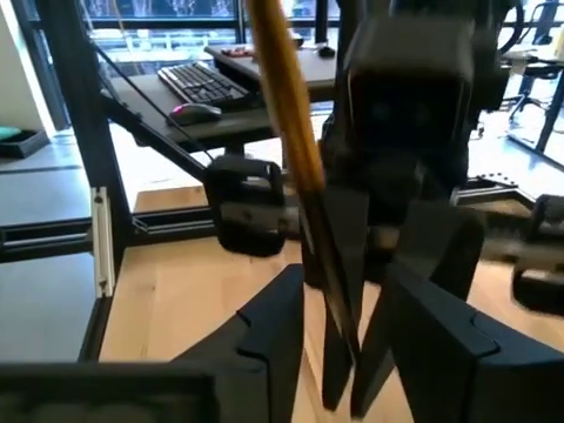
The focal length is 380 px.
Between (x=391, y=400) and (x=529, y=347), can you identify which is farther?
(x=391, y=400)

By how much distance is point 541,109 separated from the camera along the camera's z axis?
3.545m

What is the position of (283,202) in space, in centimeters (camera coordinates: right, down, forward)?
(0.1, -0.4, 19.1)

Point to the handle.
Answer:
(287,112)

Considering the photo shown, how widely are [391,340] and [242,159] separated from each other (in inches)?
4.69

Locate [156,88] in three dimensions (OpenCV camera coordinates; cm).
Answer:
(-36.0, -35.6, 113.0)

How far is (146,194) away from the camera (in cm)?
74.9

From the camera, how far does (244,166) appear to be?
181 millimetres

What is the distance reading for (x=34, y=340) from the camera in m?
1.505

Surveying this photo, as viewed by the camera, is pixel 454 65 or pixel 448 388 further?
pixel 454 65

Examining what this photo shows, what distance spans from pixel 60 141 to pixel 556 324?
145.81 inches

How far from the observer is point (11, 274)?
184.8 centimetres

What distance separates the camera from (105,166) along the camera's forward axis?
1.779ft

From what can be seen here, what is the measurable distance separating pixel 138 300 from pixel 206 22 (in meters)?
3.400

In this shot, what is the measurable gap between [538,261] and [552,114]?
347.5 cm

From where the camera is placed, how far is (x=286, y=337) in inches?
2.70

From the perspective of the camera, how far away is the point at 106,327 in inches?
18.83

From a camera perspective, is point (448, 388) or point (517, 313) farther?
point (517, 313)
